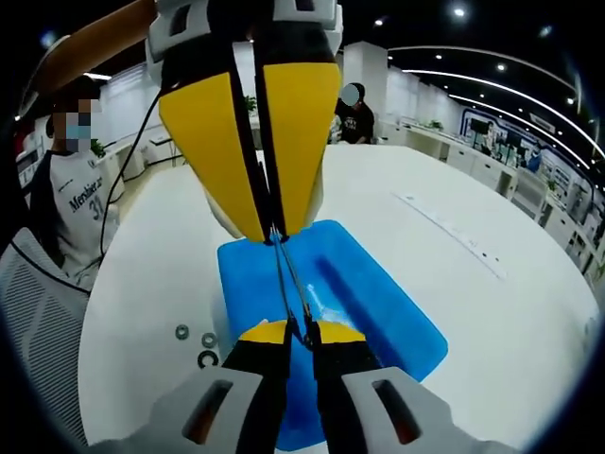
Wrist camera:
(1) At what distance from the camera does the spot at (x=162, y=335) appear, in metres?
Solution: 0.136 m.
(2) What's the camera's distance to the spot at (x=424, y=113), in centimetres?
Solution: 403.8 cm.
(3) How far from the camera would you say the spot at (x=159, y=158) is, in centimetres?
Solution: 323.1 cm.
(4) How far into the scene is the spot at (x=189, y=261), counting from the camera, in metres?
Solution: 0.221 m.
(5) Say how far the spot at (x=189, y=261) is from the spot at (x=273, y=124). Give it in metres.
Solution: 0.233 m.
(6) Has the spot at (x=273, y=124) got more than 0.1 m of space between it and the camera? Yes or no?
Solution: No.
